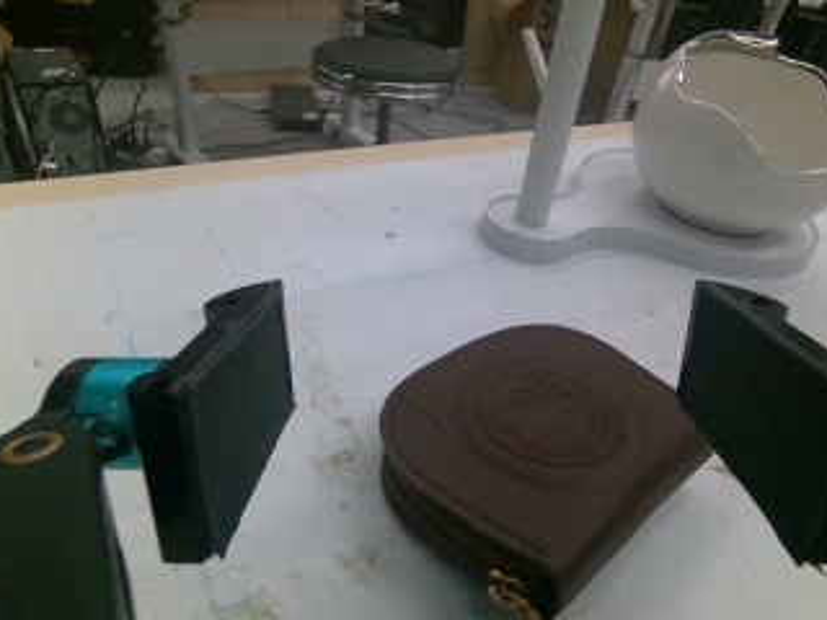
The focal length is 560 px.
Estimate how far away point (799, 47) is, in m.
3.297
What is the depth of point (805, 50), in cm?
330.1
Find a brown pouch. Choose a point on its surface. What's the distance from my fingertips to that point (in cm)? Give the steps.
Where the fingertips would meet: at (484, 347), depth ≈ 11.4 cm
Brown pouch: at (544, 445), depth ≈ 17.5 cm
Ahead = object depth - fingertip depth = 17.5 - 11.4 = 6.1 cm
Right of the fingertips ≈ 2.4 cm
Down from the fingertips ≈ 3.5 cm
Distance = √(ahead² + right² + down²) = √(6.1² + 2.4² + 3.5²) = 7.4 cm
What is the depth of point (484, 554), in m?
0.149
